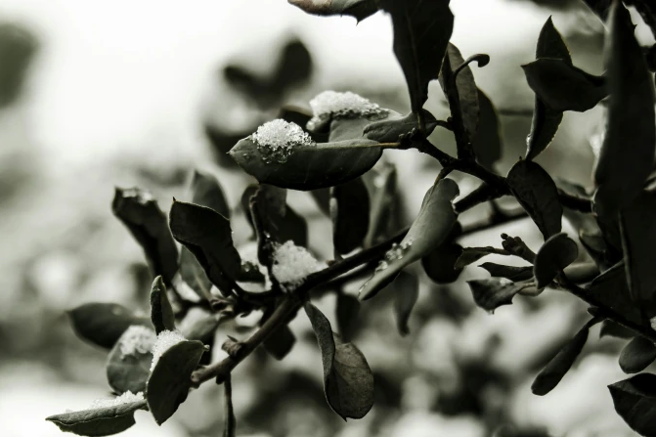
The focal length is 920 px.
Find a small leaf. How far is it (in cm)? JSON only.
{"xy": [308, 162], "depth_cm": 24.2}
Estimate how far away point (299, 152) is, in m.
0.24
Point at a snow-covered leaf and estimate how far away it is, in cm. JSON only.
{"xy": [417, 236], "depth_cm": 22.5}
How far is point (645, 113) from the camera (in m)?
0.20
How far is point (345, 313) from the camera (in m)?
0.34
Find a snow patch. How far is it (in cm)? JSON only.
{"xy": [293, 265], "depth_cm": 29.0}
